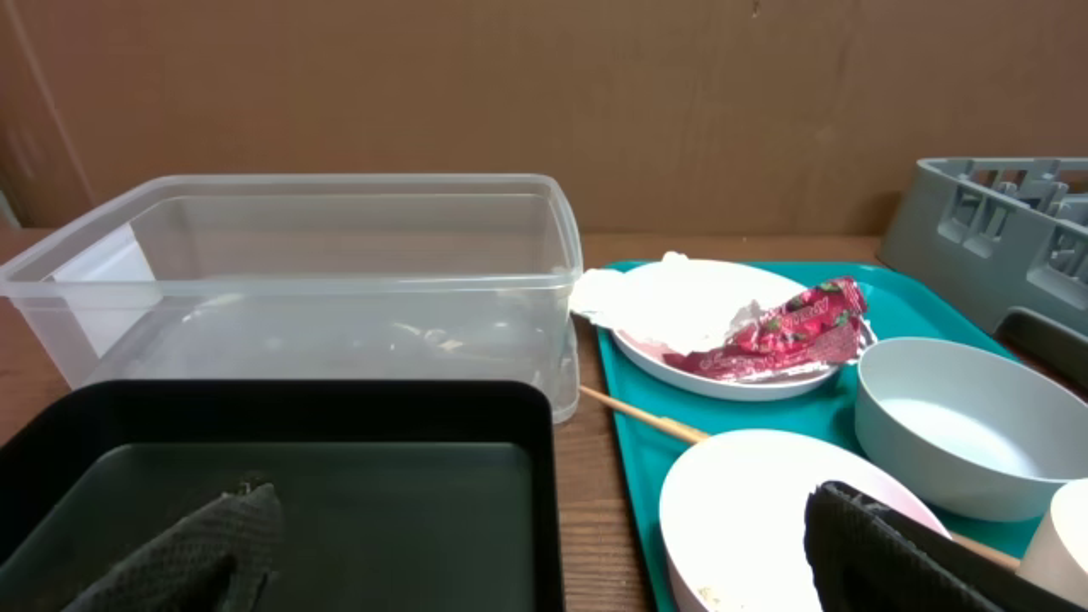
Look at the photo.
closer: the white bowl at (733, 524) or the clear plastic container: the white bowl
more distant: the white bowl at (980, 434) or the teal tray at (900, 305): the teal tray
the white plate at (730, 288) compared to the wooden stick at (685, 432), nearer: the wooden stick
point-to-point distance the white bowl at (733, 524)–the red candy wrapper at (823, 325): 16.4 cm
